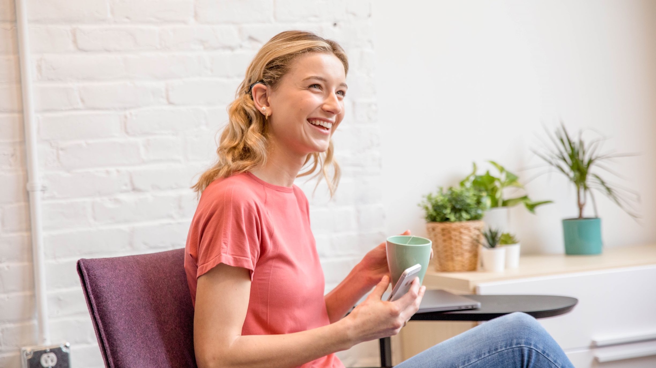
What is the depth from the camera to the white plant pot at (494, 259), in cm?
182.6
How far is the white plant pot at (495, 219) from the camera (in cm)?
197.8
